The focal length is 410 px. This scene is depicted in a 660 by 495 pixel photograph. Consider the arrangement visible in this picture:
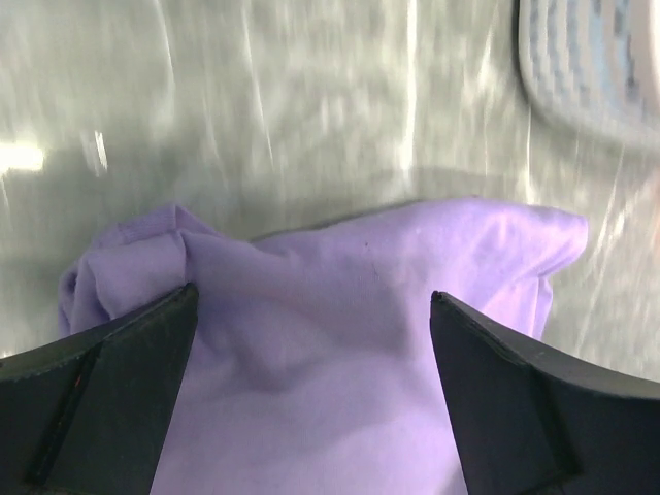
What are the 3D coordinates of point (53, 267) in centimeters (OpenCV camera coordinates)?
(-9.5, 0.6, 13.8)

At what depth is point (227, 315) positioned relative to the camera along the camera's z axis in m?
0.17

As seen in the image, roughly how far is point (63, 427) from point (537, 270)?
269 mm

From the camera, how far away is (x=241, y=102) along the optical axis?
166mm

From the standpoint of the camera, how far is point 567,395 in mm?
63

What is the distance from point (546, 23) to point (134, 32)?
0.21 m

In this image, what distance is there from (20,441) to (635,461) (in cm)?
9.3

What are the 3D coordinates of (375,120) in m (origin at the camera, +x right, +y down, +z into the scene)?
(0.024, -0.065, 0.203)

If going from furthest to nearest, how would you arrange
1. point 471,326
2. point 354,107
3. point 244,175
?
point 354,107 > point 244,175 > point 471,326

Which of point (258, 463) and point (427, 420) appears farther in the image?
point (427, 420)

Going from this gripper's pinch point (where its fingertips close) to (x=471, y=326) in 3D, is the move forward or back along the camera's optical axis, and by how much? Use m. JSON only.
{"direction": "back", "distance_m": 0.042}

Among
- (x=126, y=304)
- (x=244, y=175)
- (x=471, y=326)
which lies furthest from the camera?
(x=244, y=175)

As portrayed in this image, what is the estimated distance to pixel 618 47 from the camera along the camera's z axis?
0.19 metres

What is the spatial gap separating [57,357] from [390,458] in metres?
0.20

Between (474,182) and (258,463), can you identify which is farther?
(474,182)

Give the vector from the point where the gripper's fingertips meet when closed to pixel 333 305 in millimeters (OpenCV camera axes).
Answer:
(8, 9, 42)

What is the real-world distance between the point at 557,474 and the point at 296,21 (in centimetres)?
18.2

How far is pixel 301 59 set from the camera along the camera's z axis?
177mm

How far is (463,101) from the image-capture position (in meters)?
0.23

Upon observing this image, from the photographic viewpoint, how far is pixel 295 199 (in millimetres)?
184

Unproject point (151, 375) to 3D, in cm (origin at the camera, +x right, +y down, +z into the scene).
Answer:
(-4.9, 3.5, 11.2)

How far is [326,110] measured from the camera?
0.614 feet

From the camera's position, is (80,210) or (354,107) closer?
(80,210)

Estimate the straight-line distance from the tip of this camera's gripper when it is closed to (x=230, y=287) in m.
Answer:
0.04

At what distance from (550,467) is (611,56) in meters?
0.21

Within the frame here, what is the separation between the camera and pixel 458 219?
209 mm

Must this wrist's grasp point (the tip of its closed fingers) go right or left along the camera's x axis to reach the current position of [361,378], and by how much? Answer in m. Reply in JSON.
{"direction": "right", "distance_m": 0.023}
